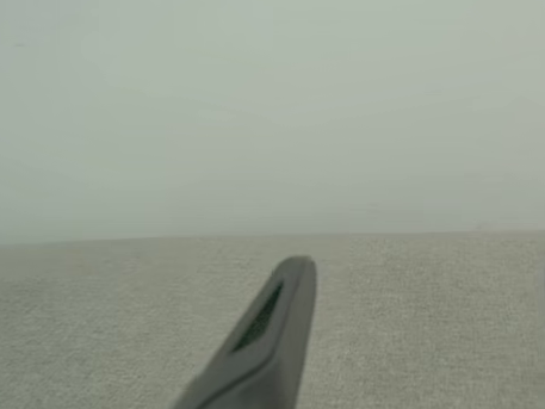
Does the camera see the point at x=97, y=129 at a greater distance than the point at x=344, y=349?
Yes.
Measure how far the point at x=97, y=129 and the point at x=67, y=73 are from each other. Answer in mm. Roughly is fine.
They're about 68 mm apart.
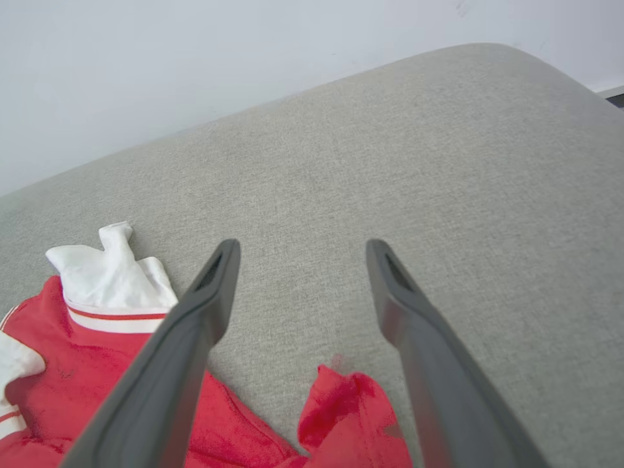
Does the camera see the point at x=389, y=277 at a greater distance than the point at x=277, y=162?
No.
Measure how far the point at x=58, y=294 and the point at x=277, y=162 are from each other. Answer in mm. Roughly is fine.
They're about 224 mm apart.
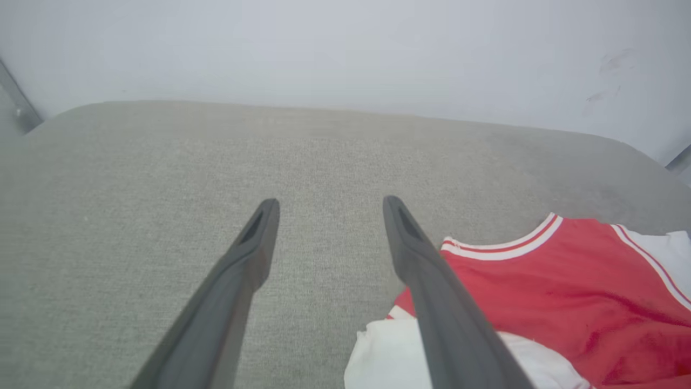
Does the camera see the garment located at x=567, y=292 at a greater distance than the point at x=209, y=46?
No.
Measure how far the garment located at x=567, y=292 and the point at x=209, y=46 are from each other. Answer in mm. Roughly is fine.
They're about 677 mm apart.
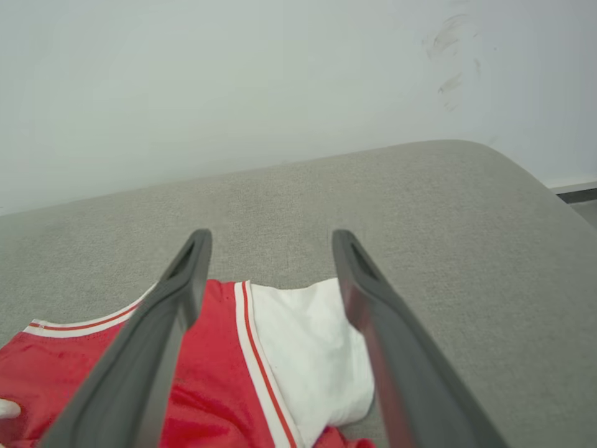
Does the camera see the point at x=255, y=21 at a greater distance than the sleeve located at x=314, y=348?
Yes.
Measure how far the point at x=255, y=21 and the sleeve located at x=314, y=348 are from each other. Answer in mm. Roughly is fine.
They're about 540 mm apart.
